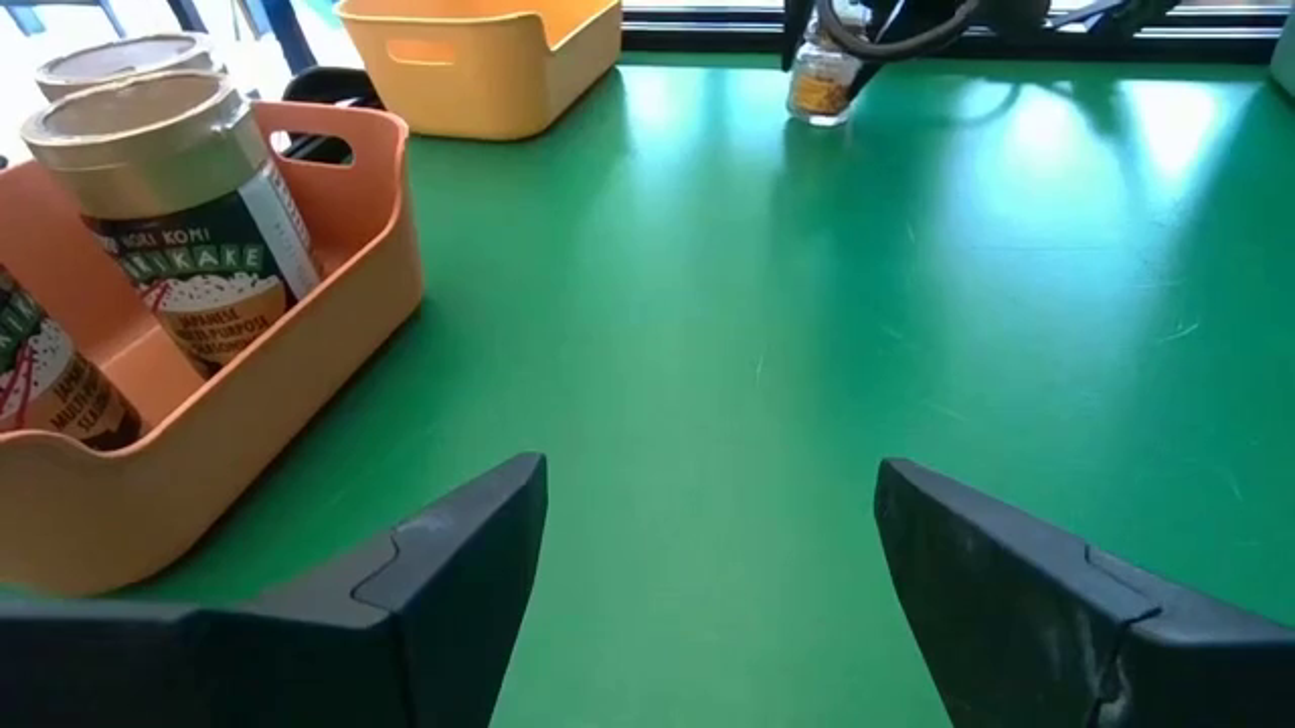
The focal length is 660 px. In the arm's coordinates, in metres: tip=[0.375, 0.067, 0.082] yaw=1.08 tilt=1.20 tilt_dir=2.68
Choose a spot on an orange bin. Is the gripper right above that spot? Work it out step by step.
Orange bin: at (482, 63)
Spot straight below the gripper: (718, 707)
Offset right in the picture ≈ -0.115 m
Offset up in the picture ≈ 0.345 m
Picture right, in the arm's axes = (cos(yaw), sin(yaw)) = (cos(1.08), sin(1.08)) = (0.471, 0.882)
Picture up, in the arm's axes = (-sin(yaw), cos(yaw)) = (-0.882, 0.471)
Move = offset right × picture right + offset up × picture up = -0.115 × (0.471, 0.882) + 0.345 × (-0.882, 0.471) = (-0.358, 0.061) m
New position = tip + move = (0.375, 0.067) + (-0.358, 0.061) = (0.017, 0.128) m
Distance to move = √((-0.358)² + 0.061²) = 0.363 m
Lined up (within 0.02 m)? 0.363 ≥ 0.02, so no
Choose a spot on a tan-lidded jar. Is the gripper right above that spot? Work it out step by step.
Tan-lidded jar: at (150, 142)
Spot straight below the gripper: (718, 707)
Offset right in the picture ≈ -0.151 m
Offset up in the picture ≈ 0.110 m
Picture right, in the arm's axes = (cos(yaw), sin(yaw)) = (cos(1.08), sin(1.08)) = (0.471, 0.882)
Picture up, in the arm's axes = (-sin(yaw), cos(yaw)) = (-0.882, 0.471)
Move = offset right × picture right + offset up × picture up = -0.151 × (0.471, 0.882) + 0.110 × (-0.882, 0.471) = (-0.168, -0.081) m
New position = tip + move = (0.375, 0.067) + (-0.168, -0.081) = (0.207, -0.014) m
Distance to move = √((-0.168)² + (-0.081)²) = 0.187 m
Lined up (within 0.02 m)? 0.187 ≥ 0.02, so no
